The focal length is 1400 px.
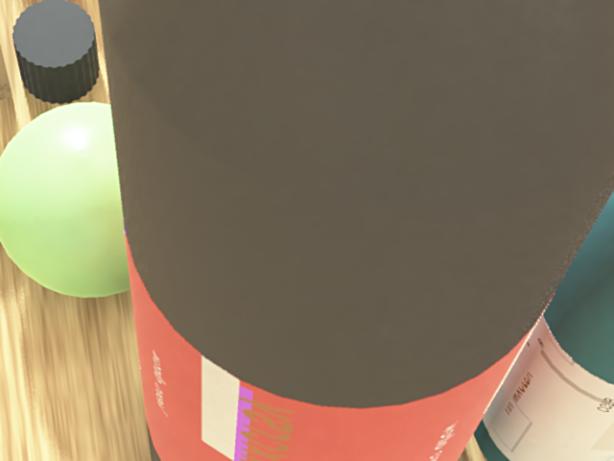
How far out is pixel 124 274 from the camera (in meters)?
0.395

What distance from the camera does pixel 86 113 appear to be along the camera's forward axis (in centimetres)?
39.5

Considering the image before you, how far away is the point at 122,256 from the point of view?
1.280 ft

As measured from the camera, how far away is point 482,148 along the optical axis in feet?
0.589

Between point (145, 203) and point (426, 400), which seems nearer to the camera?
point (145, 203)

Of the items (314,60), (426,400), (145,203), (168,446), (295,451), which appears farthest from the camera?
(168,446)

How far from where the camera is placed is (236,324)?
0.233 m

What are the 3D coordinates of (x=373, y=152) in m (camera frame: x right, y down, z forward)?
(0.009, -0.010, 0.179)

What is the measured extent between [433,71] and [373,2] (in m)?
0.012

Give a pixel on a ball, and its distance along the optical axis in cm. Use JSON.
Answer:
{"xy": [65, 203], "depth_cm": 38.2}

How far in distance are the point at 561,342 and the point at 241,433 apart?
0.086m

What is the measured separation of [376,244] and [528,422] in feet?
0.630

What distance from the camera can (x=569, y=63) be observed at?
177mm

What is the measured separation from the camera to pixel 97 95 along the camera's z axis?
1.502ft

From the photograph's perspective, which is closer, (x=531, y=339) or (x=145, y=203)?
(x=145, y=203)

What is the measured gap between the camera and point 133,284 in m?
0.280

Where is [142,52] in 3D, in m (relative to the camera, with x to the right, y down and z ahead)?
(-0.022, -0.024, 0.189)
